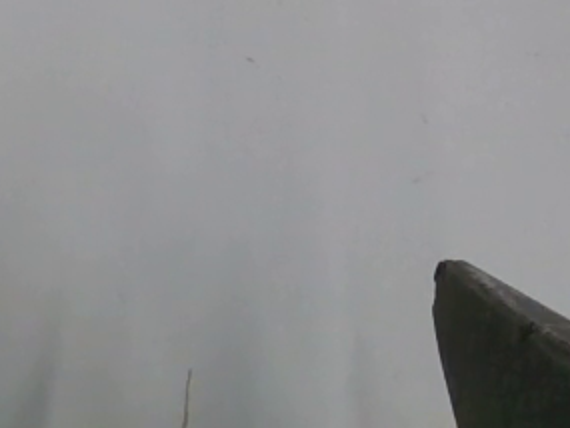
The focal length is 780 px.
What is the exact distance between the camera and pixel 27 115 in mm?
303

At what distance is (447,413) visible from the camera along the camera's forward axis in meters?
0.239

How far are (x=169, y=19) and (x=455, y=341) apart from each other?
23.4 centimetres

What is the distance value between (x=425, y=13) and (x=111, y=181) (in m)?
0.152

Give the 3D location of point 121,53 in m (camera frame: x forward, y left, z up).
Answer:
(0.322, 0.069, 0.068)

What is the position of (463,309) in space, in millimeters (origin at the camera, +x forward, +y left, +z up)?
(138, -30, -16)

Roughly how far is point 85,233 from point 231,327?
0.064 meters

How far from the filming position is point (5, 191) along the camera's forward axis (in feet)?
0.925

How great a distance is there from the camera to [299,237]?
10.72 inches

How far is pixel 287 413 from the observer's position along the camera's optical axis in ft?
0.780

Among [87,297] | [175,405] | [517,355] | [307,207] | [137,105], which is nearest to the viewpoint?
[517,355]

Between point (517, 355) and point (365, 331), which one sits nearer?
point (517, 355)

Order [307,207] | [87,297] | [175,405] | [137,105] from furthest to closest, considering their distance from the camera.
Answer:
[137,105]
[307,207]
[87,297]
[175,405]

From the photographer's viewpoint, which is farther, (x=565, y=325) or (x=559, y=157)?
(x=559, y=157)

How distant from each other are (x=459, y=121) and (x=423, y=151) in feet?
0.069

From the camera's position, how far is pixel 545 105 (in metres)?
0.307

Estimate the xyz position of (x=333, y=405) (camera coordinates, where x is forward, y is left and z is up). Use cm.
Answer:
(23.9, -1.4, -5.7)

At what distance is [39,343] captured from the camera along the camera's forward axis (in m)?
0.248

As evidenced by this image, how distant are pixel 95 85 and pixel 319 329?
5.45 inches

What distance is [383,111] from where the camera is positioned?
12.01 inches

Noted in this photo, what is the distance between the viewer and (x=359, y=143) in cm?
29.6

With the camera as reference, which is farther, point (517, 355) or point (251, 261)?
point (251, 261)

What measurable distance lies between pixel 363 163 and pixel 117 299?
10.2 cm
